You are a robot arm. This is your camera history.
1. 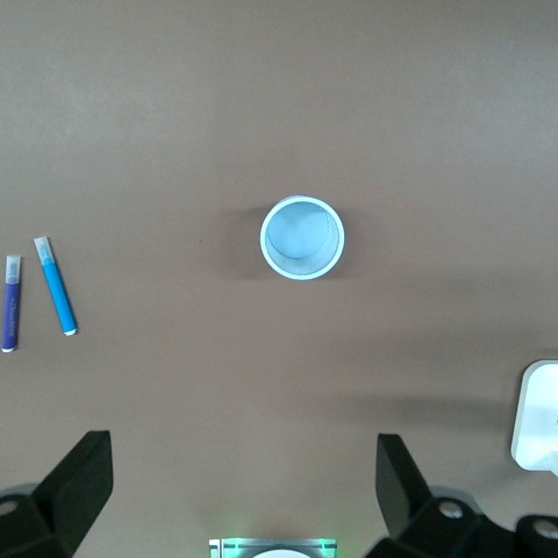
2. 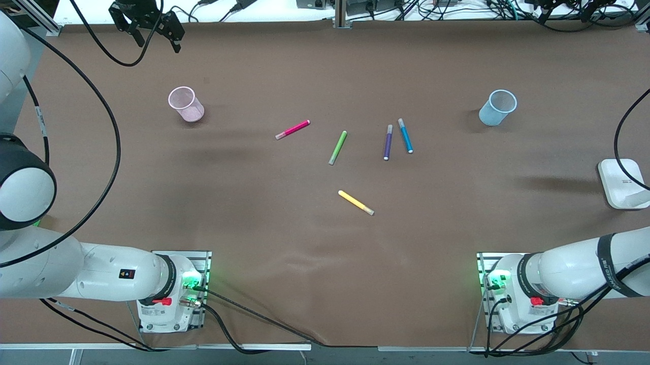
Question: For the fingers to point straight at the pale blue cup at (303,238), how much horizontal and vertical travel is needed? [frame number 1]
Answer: right by 4.5 cm, up by 6.5 cm

